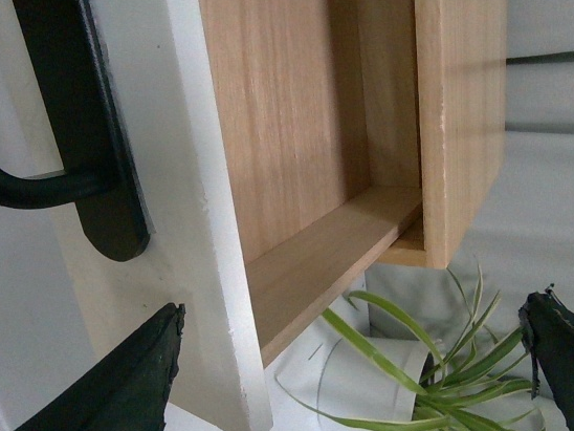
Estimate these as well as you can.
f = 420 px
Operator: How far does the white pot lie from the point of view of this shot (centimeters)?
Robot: 50.1 cm
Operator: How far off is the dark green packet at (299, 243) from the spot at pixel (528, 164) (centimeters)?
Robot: no dark green packet visible
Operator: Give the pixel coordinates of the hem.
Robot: not in frame
